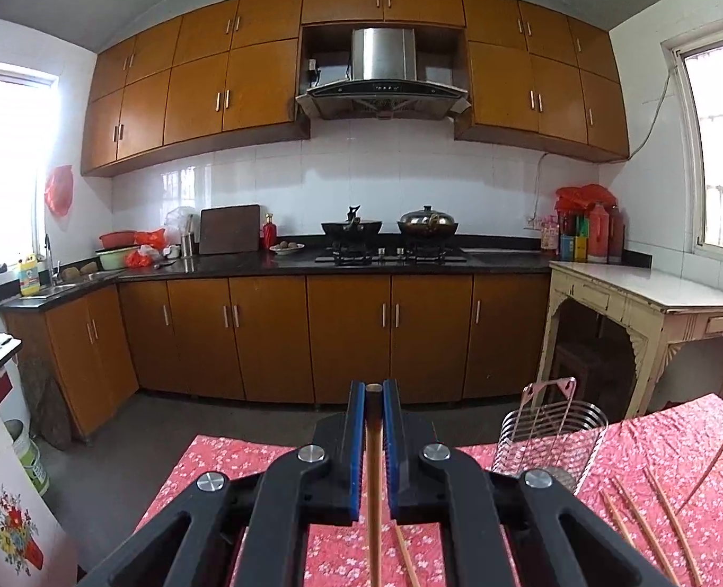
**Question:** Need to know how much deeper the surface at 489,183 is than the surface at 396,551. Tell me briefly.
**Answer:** Looks like 1.56 m.

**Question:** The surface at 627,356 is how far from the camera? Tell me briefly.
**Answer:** It's roughly 1.04 m from the lens.

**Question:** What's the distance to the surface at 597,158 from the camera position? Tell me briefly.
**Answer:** I'd say 1.64 m.

